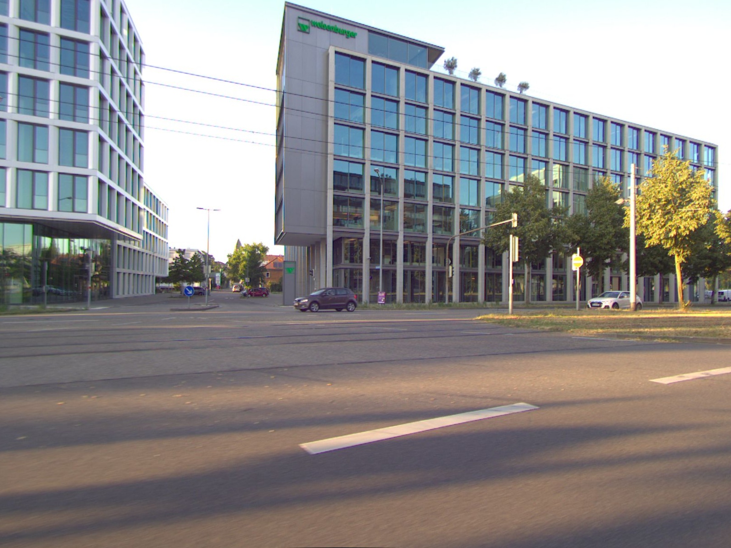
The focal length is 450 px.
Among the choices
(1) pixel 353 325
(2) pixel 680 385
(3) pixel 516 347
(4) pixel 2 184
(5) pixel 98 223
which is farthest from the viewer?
(5) pixel 98 223

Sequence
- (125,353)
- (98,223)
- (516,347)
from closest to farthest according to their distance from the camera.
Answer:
(125,353)
(516,347)
(98,223)

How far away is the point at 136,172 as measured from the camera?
49723mm

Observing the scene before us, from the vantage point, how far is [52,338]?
9550 millimetres

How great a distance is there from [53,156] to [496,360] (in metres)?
37.9

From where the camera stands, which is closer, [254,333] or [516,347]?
[516,347]

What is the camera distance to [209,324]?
1348 cm

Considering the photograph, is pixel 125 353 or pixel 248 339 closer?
pixel 125 353

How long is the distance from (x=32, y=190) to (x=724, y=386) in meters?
41.1

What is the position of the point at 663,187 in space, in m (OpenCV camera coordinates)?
(19.22, -5.36, 30.05)

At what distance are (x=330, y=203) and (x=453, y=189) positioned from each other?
15531mm

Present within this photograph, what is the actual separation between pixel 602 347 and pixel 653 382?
3499 mm

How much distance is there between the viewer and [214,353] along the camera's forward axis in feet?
26.5

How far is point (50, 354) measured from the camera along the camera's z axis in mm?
7426

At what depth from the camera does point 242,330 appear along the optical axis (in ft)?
38.0

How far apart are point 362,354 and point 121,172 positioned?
43.1 meters

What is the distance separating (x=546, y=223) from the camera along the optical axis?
41191mm

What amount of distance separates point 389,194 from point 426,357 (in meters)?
40.8

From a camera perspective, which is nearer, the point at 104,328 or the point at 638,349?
the point at 638,349

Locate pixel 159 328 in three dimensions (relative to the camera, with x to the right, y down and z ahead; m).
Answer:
(-5.65, 1.42, 12.08)

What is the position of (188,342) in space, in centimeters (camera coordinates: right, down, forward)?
(-374, 139, 928)

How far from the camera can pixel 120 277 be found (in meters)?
60.5

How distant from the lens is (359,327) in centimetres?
1306
